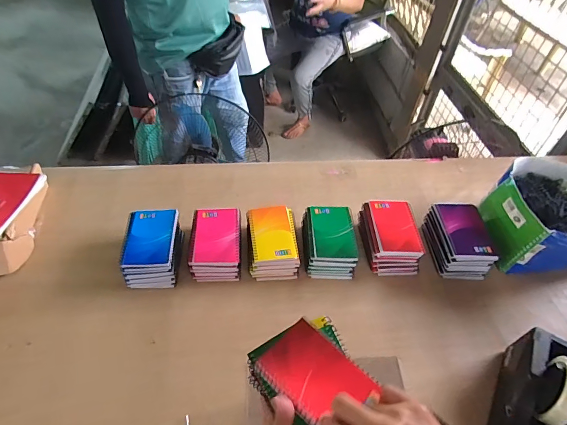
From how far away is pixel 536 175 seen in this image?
0.840 m

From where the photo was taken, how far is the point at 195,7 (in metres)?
1.141

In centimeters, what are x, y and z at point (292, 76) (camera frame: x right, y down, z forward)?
(5.3, -90.3, 236.4)

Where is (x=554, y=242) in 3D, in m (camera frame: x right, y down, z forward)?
(0.487, 0.054, 0.667)

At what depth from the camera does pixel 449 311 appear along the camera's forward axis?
68.7 centimetres

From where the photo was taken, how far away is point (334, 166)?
37.78 inches

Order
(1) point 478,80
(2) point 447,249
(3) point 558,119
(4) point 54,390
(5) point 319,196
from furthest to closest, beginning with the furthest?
(1) point 478,80 > (3) point 558,119 > (5) point 319,196 > (2) point 447,249 > (4) point 54,390

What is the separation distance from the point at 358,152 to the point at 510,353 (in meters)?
2.356

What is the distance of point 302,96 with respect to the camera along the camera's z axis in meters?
2.417

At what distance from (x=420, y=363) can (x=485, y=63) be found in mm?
1643

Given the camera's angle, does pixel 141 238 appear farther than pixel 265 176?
No

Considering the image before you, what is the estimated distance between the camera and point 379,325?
65.5 cm

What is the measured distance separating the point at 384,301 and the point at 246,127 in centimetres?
142.7

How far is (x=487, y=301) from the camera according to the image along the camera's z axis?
2.360 feet

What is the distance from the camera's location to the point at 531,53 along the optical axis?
140.4 cm

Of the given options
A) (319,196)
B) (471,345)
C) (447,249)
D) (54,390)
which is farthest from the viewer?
(319,196)

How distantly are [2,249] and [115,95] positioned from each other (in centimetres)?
184.7

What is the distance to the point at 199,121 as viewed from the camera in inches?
44.17

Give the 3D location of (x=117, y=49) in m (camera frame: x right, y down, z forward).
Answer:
(-0.555, -0.542, 1.156)

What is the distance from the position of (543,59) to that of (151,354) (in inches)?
63.24

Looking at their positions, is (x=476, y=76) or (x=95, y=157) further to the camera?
(x=95, y=157)

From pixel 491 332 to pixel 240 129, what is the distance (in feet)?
5.005

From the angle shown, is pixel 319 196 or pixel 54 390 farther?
pixel 319 196
